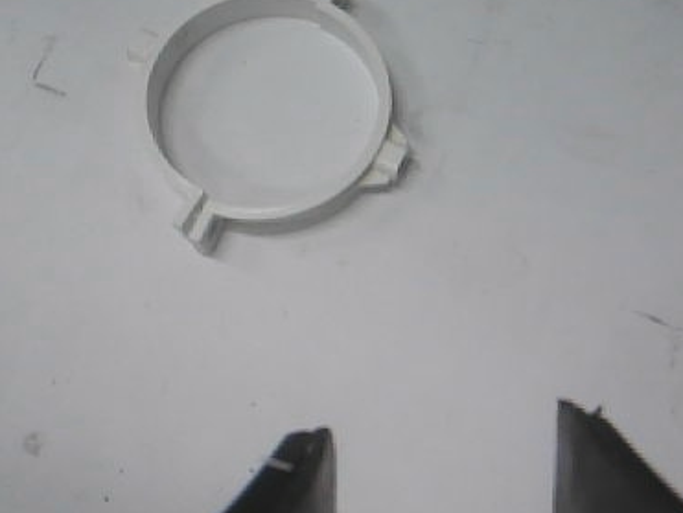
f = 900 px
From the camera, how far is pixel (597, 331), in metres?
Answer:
Estimated at 0.404 m.
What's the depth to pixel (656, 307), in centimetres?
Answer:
Roughly 40.5 cm.
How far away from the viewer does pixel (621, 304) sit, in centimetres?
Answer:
It's about 40.7 cm away.
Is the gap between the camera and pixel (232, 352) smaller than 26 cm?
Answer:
No.
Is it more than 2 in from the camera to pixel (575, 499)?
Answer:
Yes.
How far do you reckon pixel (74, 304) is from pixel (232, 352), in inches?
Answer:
3.0 in
